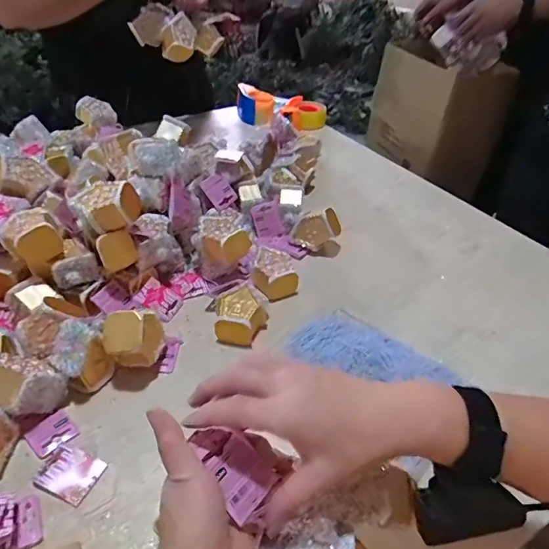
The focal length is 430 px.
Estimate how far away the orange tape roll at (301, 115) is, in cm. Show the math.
Edge pixels: (281, 112), (326, 112)
Physical span ≈ 13.0 cm
Span in pixels = 326 - 281 = 45 px
Depth = focal length * physical span / span in pixels = 430 * 13.0 / 45 = 124.2 cm
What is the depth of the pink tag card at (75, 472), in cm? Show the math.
Edge pixels: (46, 460), (94, 485)
Physical span ≈ 5.6 cm
Span in pixels = sqrt((94 - 46)^2 + (485 - 460)^2) = 54 px
Depth = focal length * physical span / span in pixels = 430 * 5.6 / 54 = 44.6 cm
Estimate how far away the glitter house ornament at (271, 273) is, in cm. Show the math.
Edge pixels: (273, 248), (273, 301)
Physical span ≈ 8.2 cm
Span in pixels = 301 - 248 = 53 px
Depth = focal length * physical span / span in pixels = 430 * 8.2 / 53 = 66.5 cm
